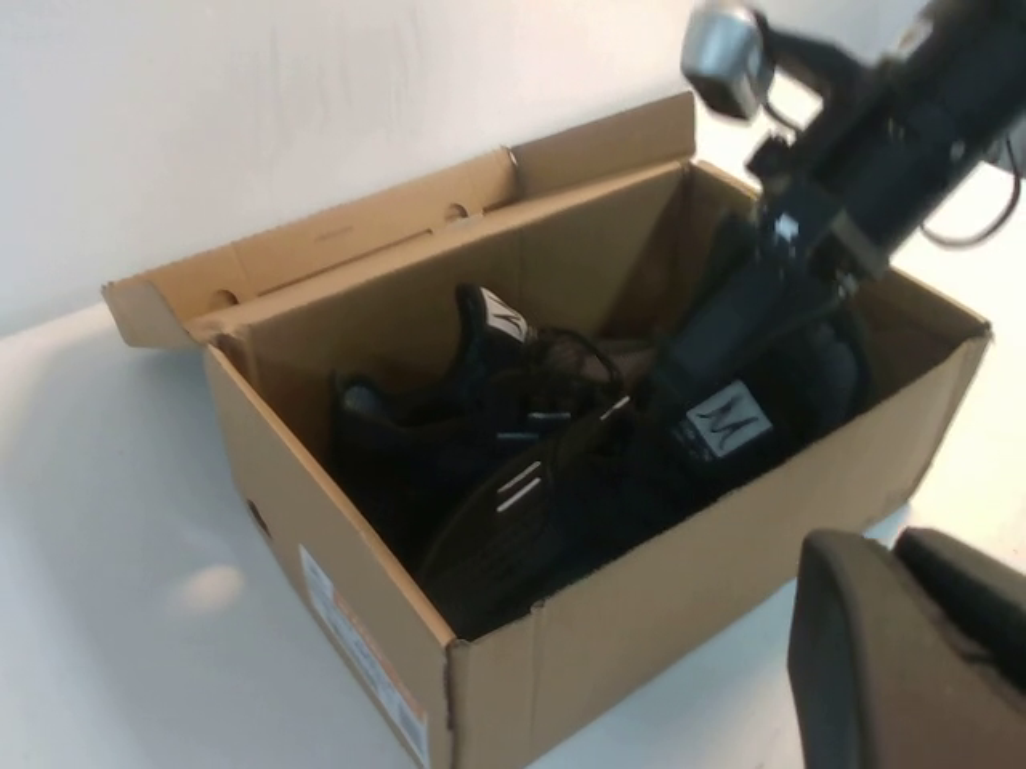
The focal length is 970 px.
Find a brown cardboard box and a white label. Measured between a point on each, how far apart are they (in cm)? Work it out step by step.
Brown cardboard box: pixel (585, 223), depth ~ 55.4 cm
White label: pixel (728, 420), depth ~ 47.0 cm
Difference in the image plane ~ 12.7 cm
Depth difference = 55.4 - 47.0 = 8.4 cm
Straight-line distance = sqrt(difference in the image plane**2 + depth difference**2) = sqrt(12.7**2 + 8.4**2) = 15.2 cm
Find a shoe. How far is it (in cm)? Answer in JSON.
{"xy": [411, 452], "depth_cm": 46.5}
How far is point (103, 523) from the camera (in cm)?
53.0
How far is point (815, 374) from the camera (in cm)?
47.6
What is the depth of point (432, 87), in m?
0.762
